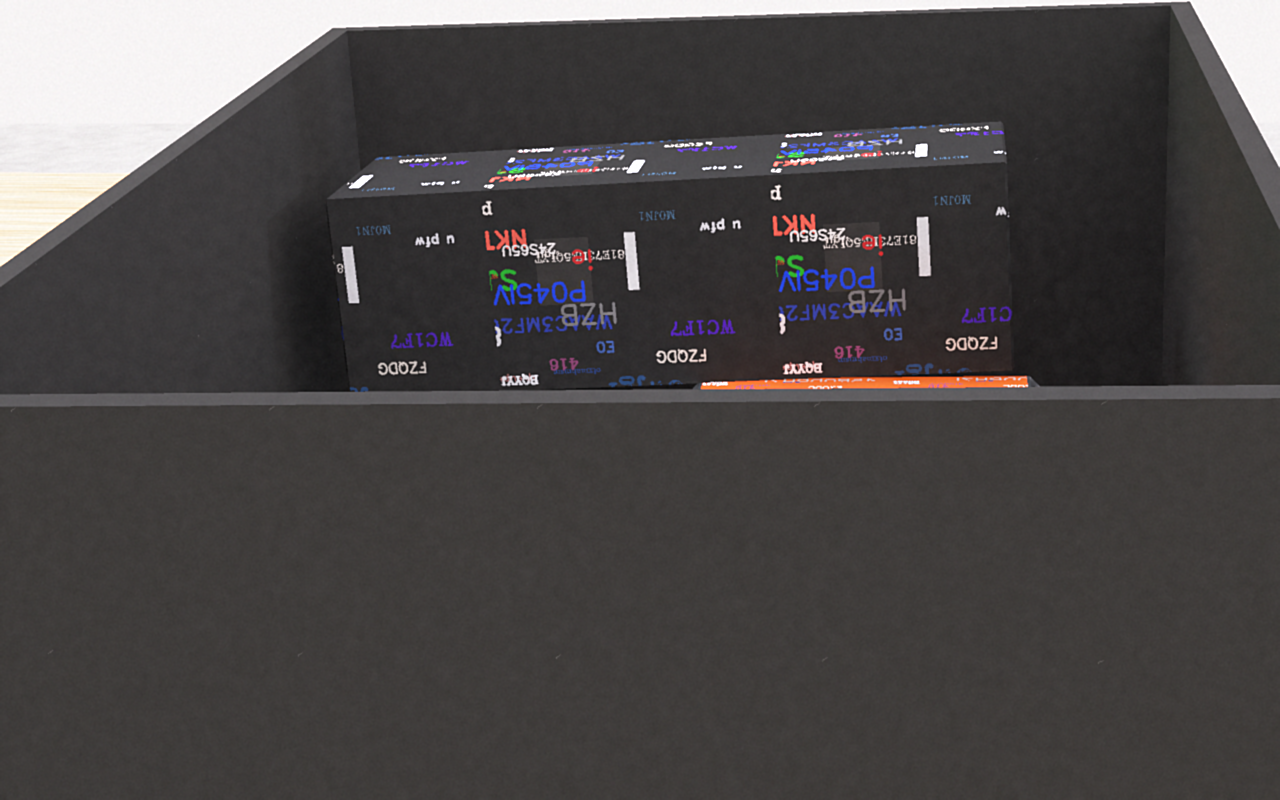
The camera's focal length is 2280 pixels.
the depth at the point at (951, 670) (centimetres)? A rough figure will do.
=> Approximately 43cm.
does the point at (281, 356) exceed 130cm in distance from the camera
Reply YES or NO.
=> NO.
Please report the distance between the lens and the box located at (677, 261). Measure in centimetres. A rough figure will do.
=> Approximately 70cm.
farther from camera: the point at (946, 680) than the point at (1062, 212)? Reply YES or NO.
=> NO.
The point at (140, 650) is how far from the camera (centimetres)? A rough figure will do.
=> Approximately 45cm.
What's the distance from my viewpoint to the point at (303, 602) (centimetres)? A rough figure will do.
=> Approximately 44cm.
